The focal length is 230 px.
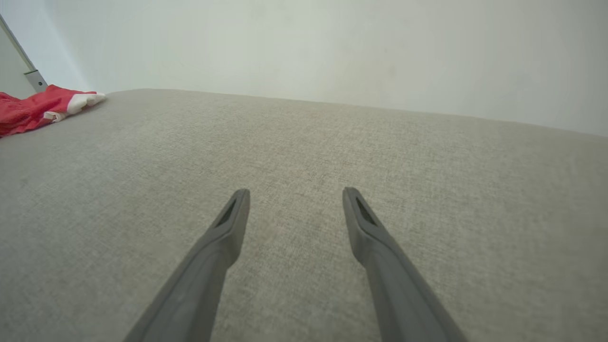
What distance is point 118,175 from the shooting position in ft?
0.55

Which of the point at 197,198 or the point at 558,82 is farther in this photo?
the point at 558,82

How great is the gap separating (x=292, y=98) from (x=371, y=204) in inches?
16.87

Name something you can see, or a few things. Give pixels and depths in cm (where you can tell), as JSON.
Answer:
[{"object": "garment", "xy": [38, 109]}, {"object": "pale wall", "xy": [333, 48], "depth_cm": 40.2}, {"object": "metal frame post", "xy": [32, 74]}]

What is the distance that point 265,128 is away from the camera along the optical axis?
0.691 ft

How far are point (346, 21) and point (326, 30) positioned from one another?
3.7cm

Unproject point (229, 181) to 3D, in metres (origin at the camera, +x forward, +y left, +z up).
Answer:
(0.152, 0.050, 0.005)

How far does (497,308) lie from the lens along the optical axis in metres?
0.08

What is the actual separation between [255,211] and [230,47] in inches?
19.58

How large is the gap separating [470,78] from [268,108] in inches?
12.29

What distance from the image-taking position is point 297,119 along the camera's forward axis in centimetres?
22.3

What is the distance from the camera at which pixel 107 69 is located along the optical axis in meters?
0.74

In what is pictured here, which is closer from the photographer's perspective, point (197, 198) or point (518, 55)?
point (197, 198)

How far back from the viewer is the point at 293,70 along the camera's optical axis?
0.46m

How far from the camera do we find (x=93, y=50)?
2.361 ft

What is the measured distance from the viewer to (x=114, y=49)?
666 millimetres

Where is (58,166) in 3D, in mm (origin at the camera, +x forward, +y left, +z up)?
(190, 215, 18)

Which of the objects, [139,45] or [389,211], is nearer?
[389,211]
